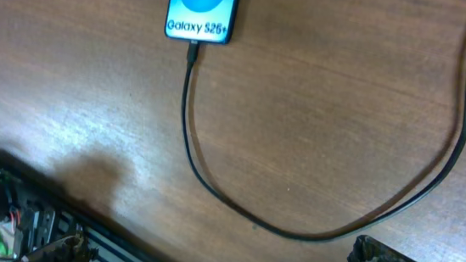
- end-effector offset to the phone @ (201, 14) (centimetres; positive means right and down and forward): -2.2, -7.6, 23.1
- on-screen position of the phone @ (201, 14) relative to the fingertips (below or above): above
